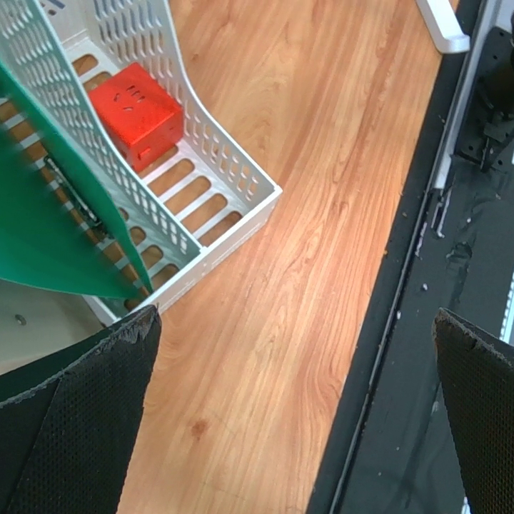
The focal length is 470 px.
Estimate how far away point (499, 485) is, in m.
0.101
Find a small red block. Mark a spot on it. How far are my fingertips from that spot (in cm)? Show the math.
Where the fingertips would meet: at (295, 320), depth ≈ 14.9 cm
Small red block: at (140, 113), depth ≈ 39.2 cm
Ahead = object depth - fingertip depth = 39.2 - 14.9 = 24.3 cm
Right of the fingertips ≈ -13.3 cm
Down from the fingertips ≈ -14.5 cm
Straight-line distance = √(ahead² + right² + down²) = √(24.3² + (-13.3)² + (-14.5)²) = 31.3 cm
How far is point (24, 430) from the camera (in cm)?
7.7
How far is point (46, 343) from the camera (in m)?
0.299
